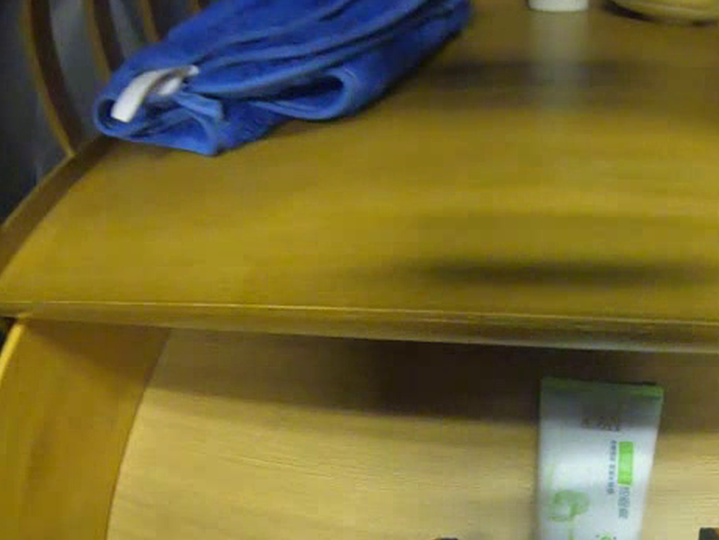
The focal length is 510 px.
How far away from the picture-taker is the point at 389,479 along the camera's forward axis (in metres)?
0.202

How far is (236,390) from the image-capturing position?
259 mm

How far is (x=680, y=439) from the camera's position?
16.6cm

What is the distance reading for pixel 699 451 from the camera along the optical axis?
6.28 inches

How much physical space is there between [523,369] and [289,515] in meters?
0.132

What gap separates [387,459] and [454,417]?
37 millimetres

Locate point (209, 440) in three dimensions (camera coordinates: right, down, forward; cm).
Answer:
(-8.4, 9.2, 24.5)

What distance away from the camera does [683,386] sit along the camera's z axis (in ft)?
0.591

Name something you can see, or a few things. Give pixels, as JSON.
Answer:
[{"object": "drawer", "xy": [38, 470]}, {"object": "white tube", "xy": [588, 517]}, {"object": "folded blue towel", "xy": [303, 41]}, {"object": "bench", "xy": [568, 220]}]

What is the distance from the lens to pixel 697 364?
18.4 centimetres

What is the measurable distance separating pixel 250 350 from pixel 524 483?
6.36 inches

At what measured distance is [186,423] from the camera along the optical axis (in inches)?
10.14

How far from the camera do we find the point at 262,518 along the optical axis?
208 millimetres

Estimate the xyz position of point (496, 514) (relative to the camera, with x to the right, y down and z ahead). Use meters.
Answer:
(0.048, 0.110, 0.176)

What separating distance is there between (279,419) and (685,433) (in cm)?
18.7
